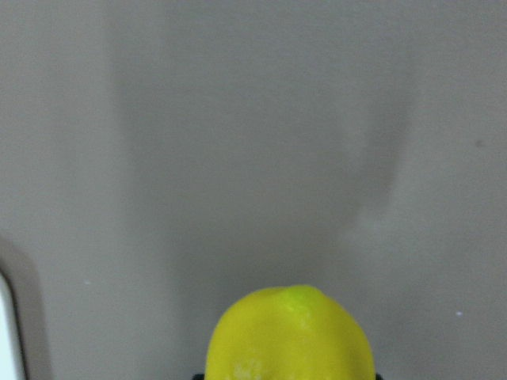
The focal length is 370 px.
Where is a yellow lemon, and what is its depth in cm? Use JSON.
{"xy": [289, 332], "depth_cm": 11.9}
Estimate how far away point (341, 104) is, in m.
0.178
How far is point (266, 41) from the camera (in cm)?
17.5
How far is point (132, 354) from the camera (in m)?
0.242
